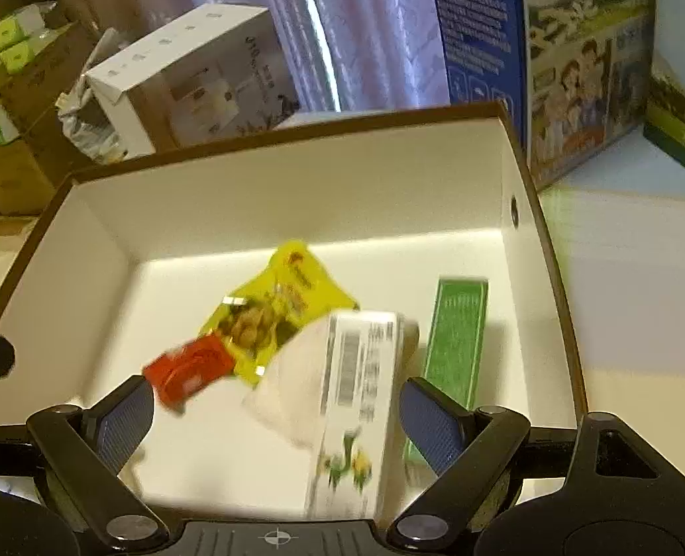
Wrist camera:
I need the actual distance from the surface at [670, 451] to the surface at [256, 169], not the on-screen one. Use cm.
Roughly 33.9 cm
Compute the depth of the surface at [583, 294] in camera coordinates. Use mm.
Roughly 328 mm
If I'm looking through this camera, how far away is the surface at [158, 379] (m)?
Roughly 0.328 m
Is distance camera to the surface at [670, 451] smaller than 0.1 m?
No
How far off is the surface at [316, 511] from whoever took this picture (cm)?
Roughly 24.0 cm
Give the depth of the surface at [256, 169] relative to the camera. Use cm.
Roughly 34.5 cm
